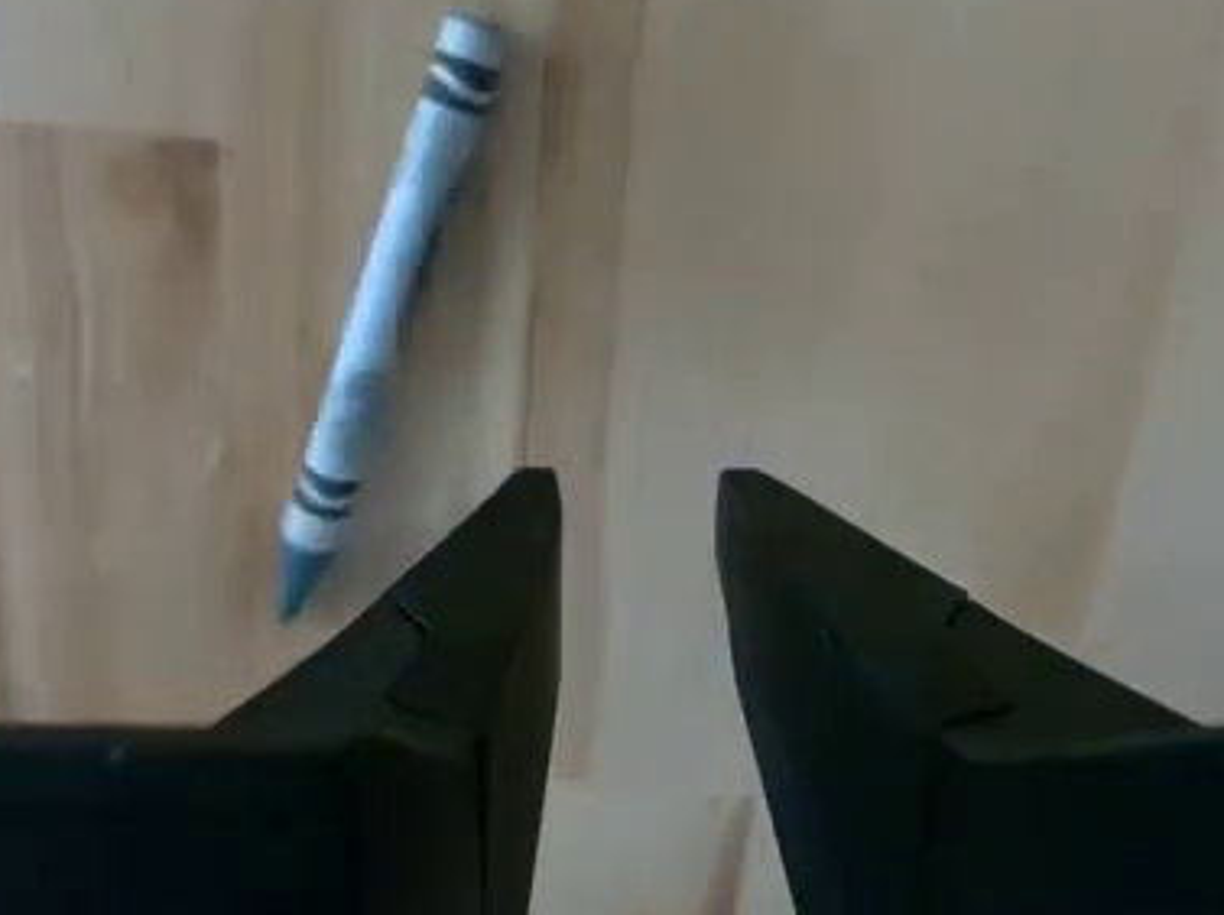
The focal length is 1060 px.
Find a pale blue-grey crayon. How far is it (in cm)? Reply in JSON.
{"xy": [381, 316], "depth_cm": 14.8}
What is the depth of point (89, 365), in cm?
15.6
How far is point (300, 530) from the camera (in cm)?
15.8
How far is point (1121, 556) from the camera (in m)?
0.156
